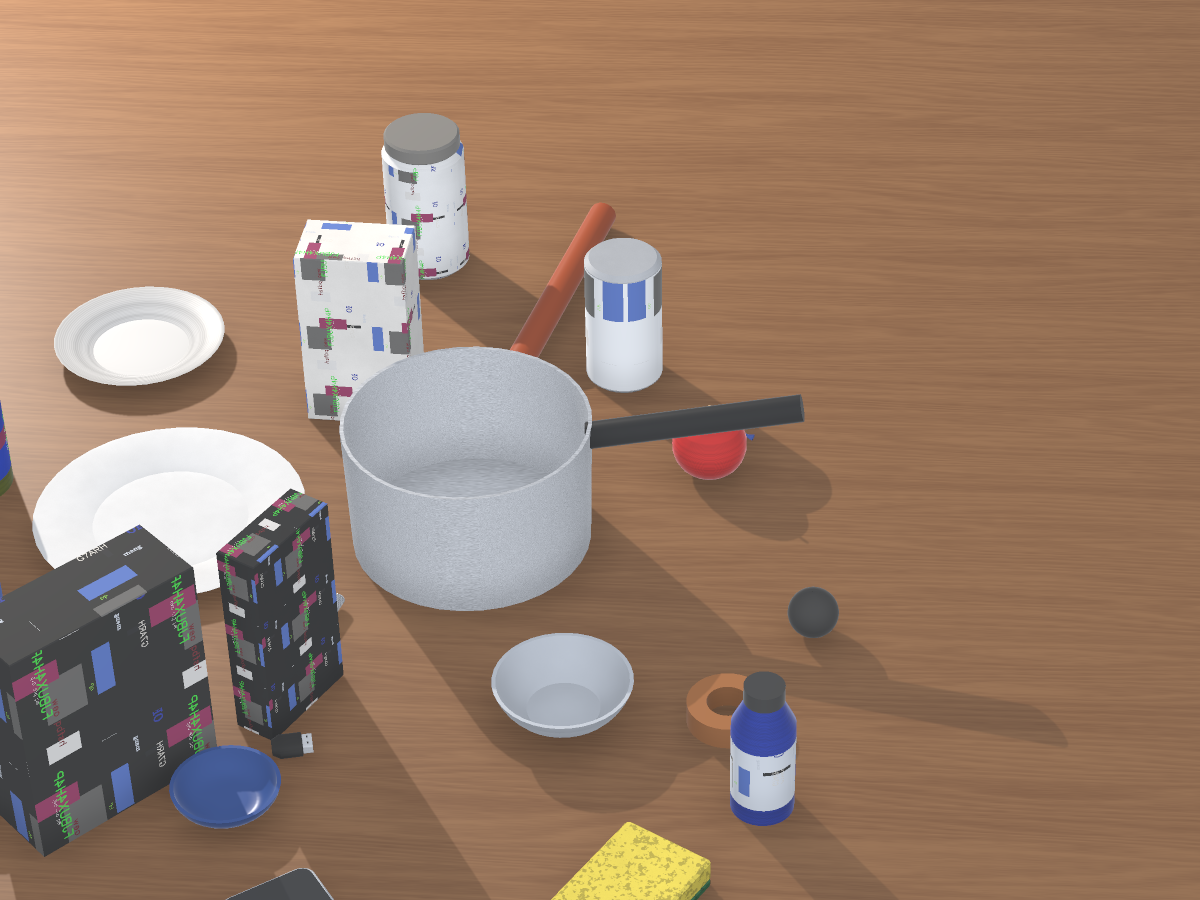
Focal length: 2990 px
A ruler laid along the jar at (428, 189) would read about 0.5 ft.
To grasp the jar at (428, 189), the gripper must open about 0.2 ft.
A straight line from the bottle at (763, 752) to the jar at (428, 189) would be 2.5 ft long.
The estimated depth of the bottle at (763, 752) from the camera is 6.9 ft.
